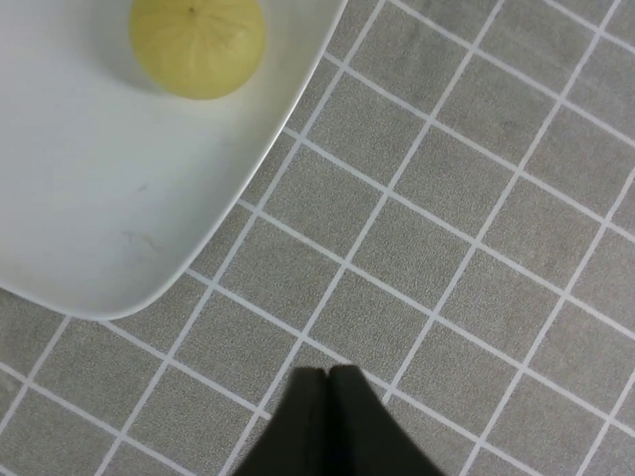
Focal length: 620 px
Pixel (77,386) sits 0.281 m from the camera.
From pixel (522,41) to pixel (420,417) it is 0.186 m.
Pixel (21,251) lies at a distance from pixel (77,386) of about 0.066 m.
